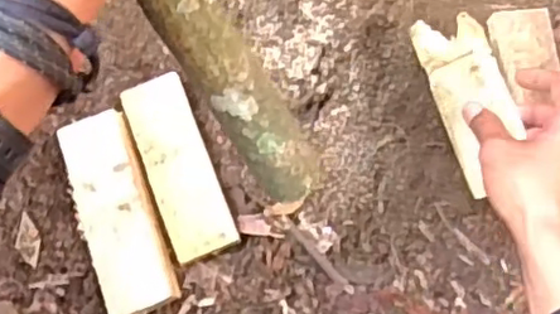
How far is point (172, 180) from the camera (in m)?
0.607
